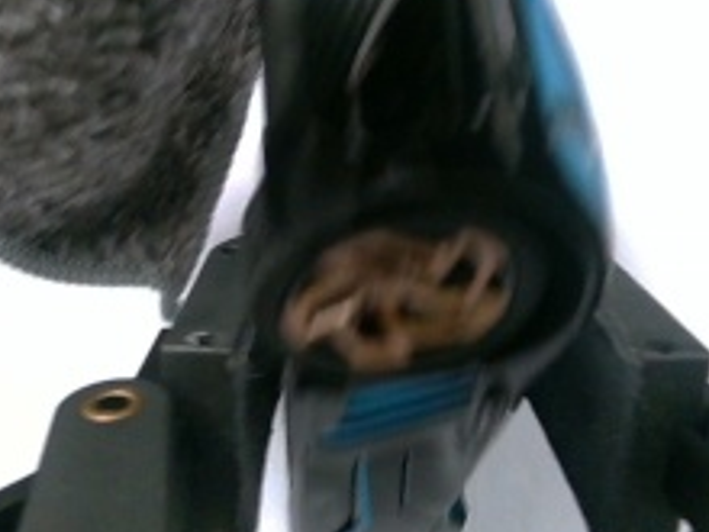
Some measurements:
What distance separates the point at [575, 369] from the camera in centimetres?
8.2

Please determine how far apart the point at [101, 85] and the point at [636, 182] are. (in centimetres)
17.9

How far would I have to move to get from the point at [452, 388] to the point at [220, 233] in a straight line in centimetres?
15.0

